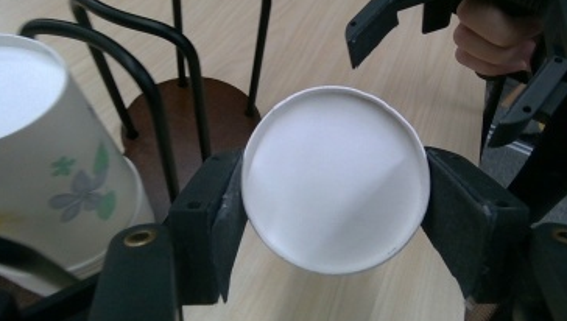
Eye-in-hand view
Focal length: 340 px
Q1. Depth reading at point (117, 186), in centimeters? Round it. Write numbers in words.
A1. Sixteen centimetres.

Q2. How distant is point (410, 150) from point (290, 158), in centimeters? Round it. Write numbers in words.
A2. Three centimetres.

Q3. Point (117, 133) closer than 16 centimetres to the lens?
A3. No.

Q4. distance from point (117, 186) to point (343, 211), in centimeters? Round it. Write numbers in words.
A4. Eleven centimetres.

